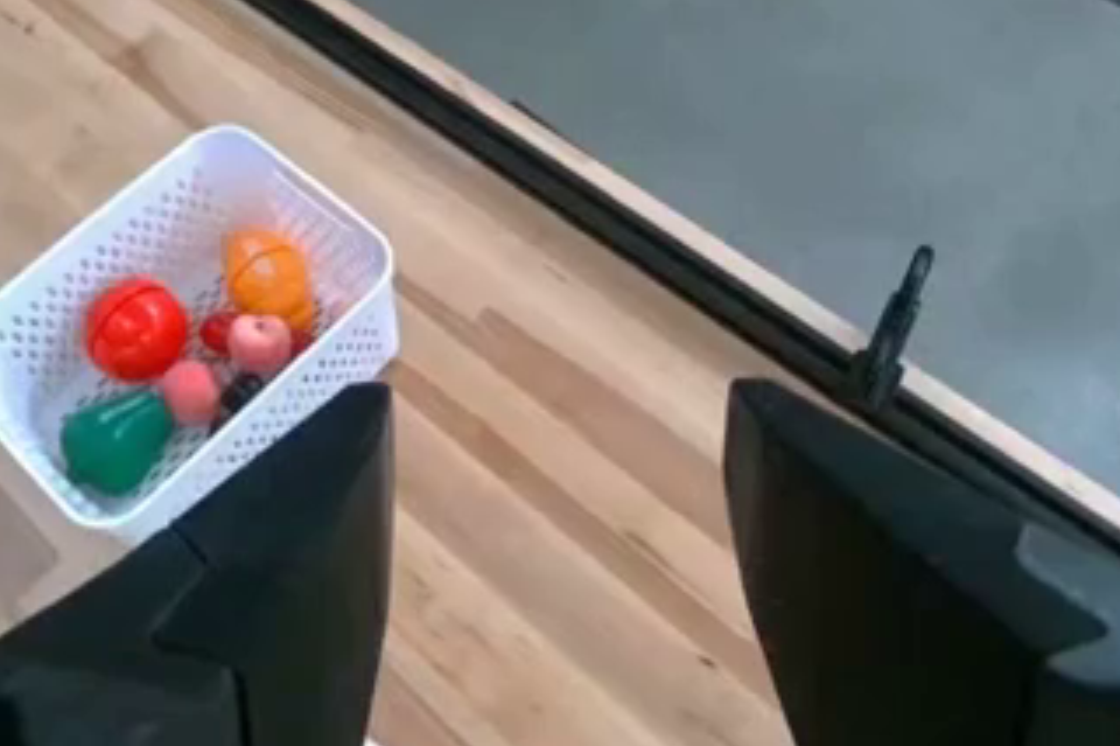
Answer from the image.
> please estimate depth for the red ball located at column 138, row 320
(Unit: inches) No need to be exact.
23
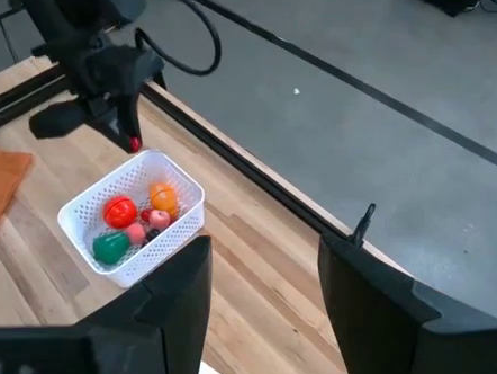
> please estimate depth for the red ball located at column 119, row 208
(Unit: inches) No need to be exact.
23
